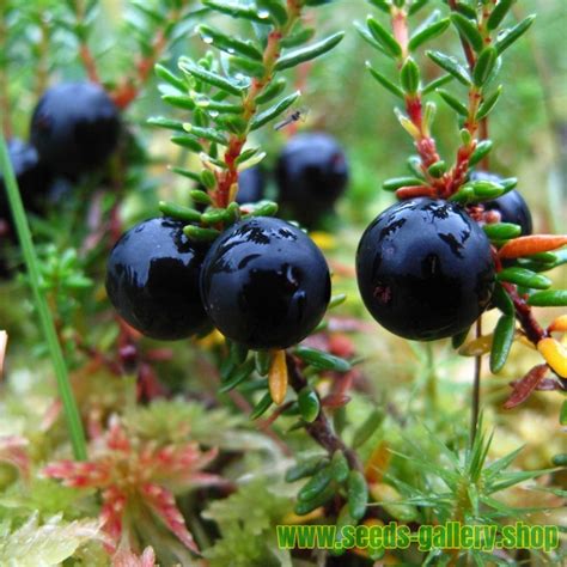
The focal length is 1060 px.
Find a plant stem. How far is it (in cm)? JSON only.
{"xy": [476, 386], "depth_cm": 7.2}
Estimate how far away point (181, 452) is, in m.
0.078
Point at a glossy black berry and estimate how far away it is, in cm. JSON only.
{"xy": [425, 269], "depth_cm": 6.1}
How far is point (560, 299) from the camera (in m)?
0.065
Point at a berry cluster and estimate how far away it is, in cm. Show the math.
Position in the image: (219, 281)
Edge pixels: (107, 276), (329, 288)
Apparent span = sqrt((329 - 107)^2 + (288 - 276)^2) = 222 px
True span: about 1.3 cm
Distance from the camera = focal length * true span / apparent span = 1060 * 1.3 / 222 = 6.2 cm
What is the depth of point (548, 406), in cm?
9.1
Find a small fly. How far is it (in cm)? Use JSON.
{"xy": [292, 119], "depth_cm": 6.7}
